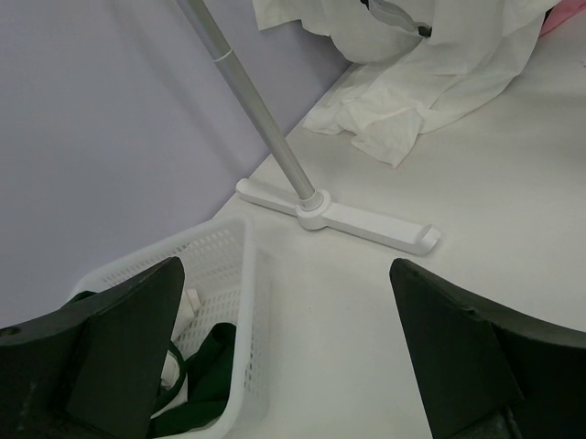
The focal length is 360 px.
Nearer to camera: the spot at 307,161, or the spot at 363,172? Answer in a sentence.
Of the two, the spot at 307,161 and the spot at 363,172, the one nearest the camera is the spot at 363,172.

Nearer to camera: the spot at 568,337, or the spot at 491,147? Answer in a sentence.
Of the two, the spot at 568,337 and the spot at 491,147, the one nearest the camera is the spot at 568,337.

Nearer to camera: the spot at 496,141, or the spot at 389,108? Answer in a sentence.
Of the two, the spot at 496,141 and the spot at 389,108, the one nearest the camera is the spot at 496,141.

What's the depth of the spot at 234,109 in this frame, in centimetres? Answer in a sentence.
The camera is separated from the spot at 234,109 by 62.8 centimetres.

